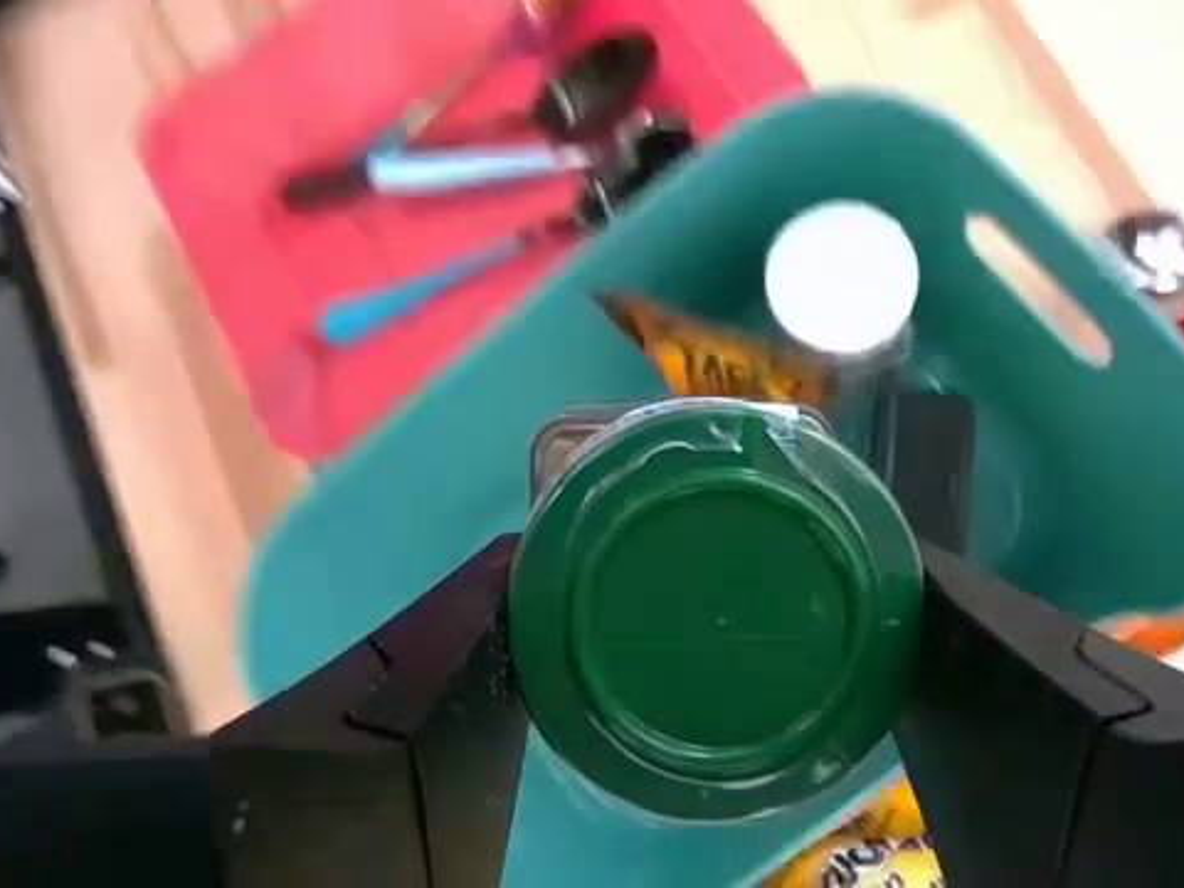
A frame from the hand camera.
Q: How wide is the green-capped spice jar, so I know how far to open the claw? Round it. Answer in a sentence.
A: I'd say 0.04 metres.
Q: Compute the depth of the green-capped spice jar in camera coordinates. Round it. Tell me briefly.
A: About 0.08 metres from the camera.
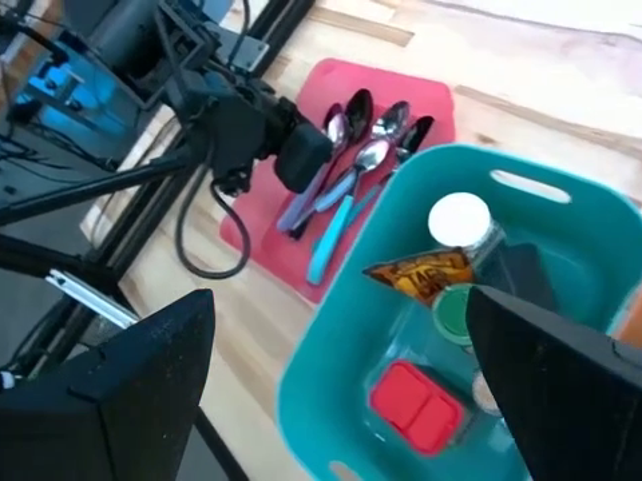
Q: How wide is the white round lid, so I know how far to open the claw? Round it. Answer in a sentence.
A: I'd say 0.05 metres.
Q: Compute the depth of the brown-and-orange snack packet in camera coordinates. Round it. Tell me briefly.
A: About 0.36 metres from the camera.
